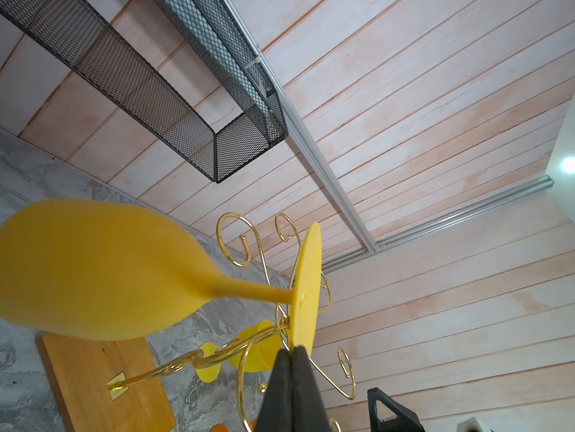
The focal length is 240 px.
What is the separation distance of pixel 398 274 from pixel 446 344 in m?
0.24

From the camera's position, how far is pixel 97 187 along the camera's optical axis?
462mm

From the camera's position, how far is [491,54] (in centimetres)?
45.9

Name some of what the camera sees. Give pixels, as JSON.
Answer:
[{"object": "yellow wine glass", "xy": [84, 270]}, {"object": "wine glass rack", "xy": [259, 246]}]

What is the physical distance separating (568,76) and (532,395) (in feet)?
2.36

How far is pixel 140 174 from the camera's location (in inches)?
19.82

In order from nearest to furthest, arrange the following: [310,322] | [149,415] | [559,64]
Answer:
1. [310,322]
2. [149,415]
3. [559,64]

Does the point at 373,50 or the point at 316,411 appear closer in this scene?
the point at 316,411

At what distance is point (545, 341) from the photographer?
628mm

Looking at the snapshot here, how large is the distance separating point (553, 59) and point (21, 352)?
0.99m

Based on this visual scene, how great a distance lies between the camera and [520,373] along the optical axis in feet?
2.06

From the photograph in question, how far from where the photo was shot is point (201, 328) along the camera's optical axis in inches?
21.33

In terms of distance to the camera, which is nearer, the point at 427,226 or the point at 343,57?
the point at 343,57

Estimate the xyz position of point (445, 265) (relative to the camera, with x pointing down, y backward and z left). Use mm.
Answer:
(157, -804, -536)

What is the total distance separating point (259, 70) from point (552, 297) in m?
0.93

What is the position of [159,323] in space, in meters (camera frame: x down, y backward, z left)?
(0.050, -0.120, 0.063)

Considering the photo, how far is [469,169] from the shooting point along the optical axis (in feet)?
2.25

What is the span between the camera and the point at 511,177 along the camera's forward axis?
0.74m
